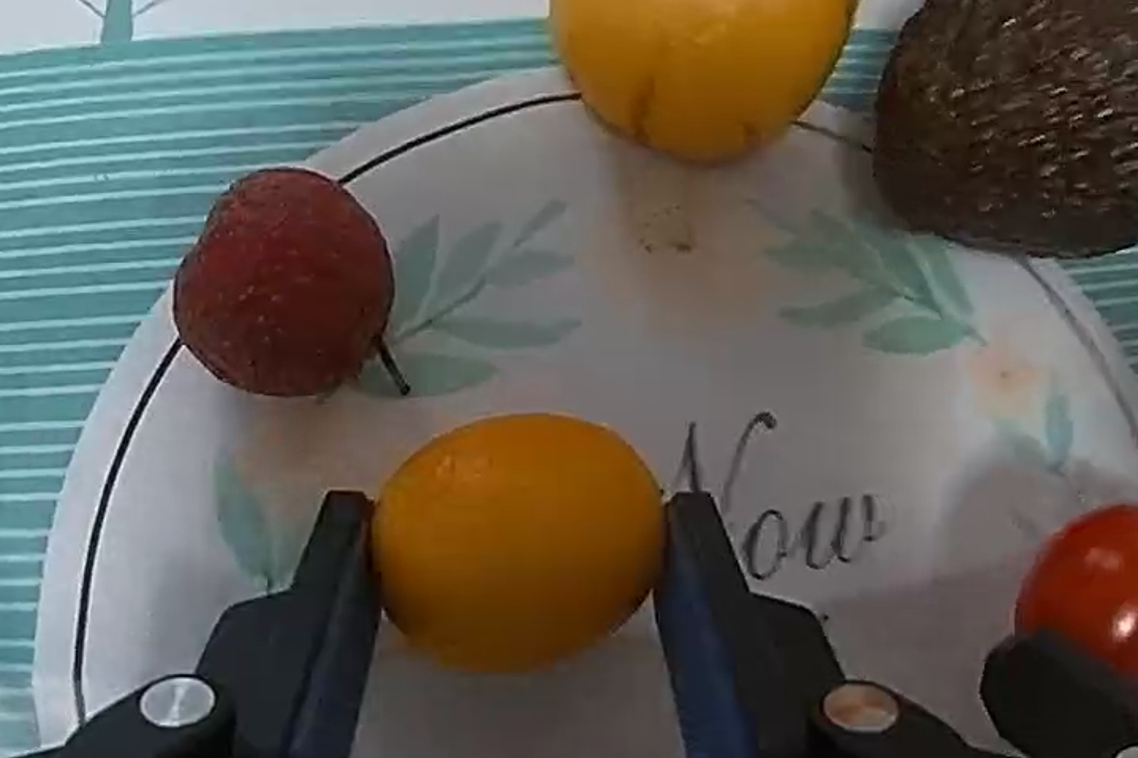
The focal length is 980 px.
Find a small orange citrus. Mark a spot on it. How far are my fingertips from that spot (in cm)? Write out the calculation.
Where the fingertips would meet: pixel (500, 531), depth ≈ 13.1 cm
Small orange citrus: pixel (519, 538), depth ≈ 10.5 cm
Forward = object depth − fingertip depth = 10.5 − 13.1 = -2.6 cm
Right of the fingertips ≈ 0.2 cm
Down from the fingertips ≈ -0.6 cm
Distance = √(forward² + right² + down²) = √((-2.6)² + 0.2² + (-0.6)²) = 2.7 cm
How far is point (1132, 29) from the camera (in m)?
0.131
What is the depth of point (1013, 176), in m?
0.138
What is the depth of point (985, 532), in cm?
15.0
